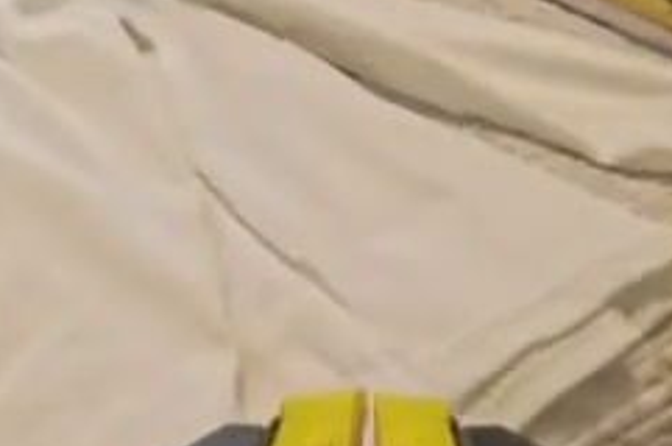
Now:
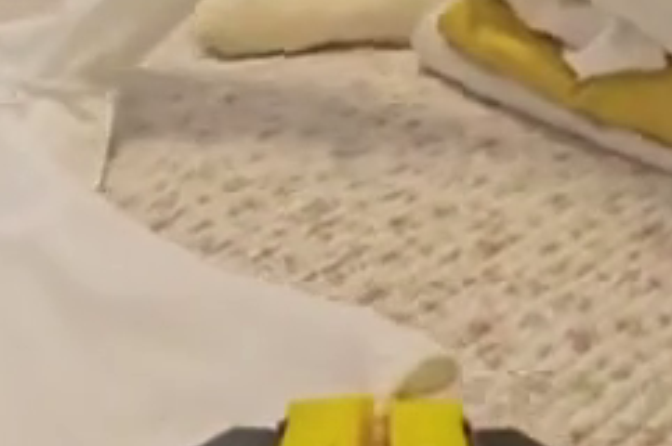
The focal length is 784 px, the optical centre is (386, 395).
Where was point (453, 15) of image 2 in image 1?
out of view
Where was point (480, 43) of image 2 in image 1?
out of view
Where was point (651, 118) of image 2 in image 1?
out of view
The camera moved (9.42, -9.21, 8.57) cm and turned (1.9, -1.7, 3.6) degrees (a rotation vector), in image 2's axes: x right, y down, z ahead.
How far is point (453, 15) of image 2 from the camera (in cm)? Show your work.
Match in image 1: out of view, so can't triangulate
Depth by eye ≈ 44.7 cm
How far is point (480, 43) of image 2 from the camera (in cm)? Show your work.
Match in image 1: out of view, so can't triangulate
Depth by eye ≈ 43.9 cm
